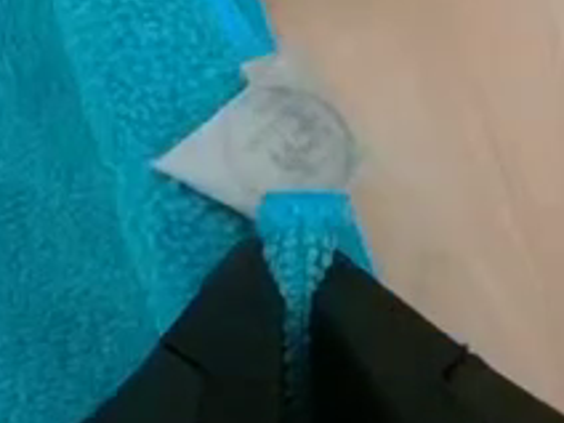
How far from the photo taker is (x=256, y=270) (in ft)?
0.312

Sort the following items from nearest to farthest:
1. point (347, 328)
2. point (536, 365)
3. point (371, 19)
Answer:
point (347, 328)
point (536, 365)
point (371, 19)

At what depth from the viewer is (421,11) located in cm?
17.8

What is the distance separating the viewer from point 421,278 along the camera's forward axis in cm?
16.2

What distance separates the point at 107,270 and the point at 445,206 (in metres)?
0.064

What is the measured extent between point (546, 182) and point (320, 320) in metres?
0.094

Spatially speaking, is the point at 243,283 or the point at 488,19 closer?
the point at 243,283

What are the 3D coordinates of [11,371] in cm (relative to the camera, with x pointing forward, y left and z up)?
(15.3, 4.8, -2.8)

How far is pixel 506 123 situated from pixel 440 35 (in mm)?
23

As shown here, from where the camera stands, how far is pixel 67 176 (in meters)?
0.161

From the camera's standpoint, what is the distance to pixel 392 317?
0.274ft

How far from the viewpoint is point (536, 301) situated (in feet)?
0.526

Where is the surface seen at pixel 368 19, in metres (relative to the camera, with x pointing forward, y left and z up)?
(0.178, -0.018, 0.040)

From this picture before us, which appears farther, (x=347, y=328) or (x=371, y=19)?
(x=371, y=19)

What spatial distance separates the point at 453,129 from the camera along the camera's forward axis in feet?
0.559

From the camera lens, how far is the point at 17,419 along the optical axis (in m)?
0.150

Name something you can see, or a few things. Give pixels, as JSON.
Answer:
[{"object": "small white tag", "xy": [262, 144]}]

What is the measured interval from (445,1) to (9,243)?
10.0 cm
